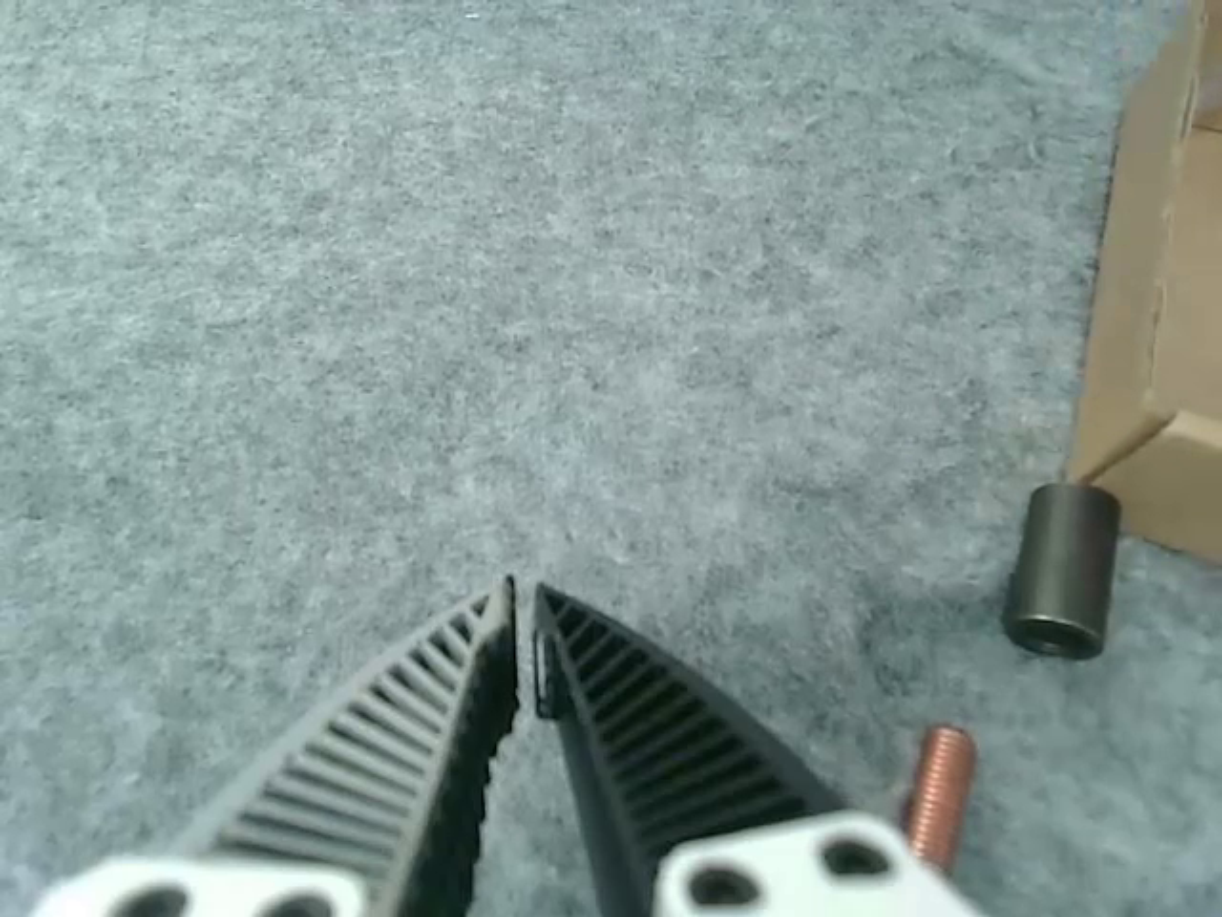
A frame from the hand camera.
**If paint floods the photo upward from the bottom, does the sleeve @ (1064, 568) stay clear of it longer than the loose bolt @ (940, 795)?**
yes

**Is the loose bolt @ (940, 795)'s pixel x-coordinate less than half the image width?**
no

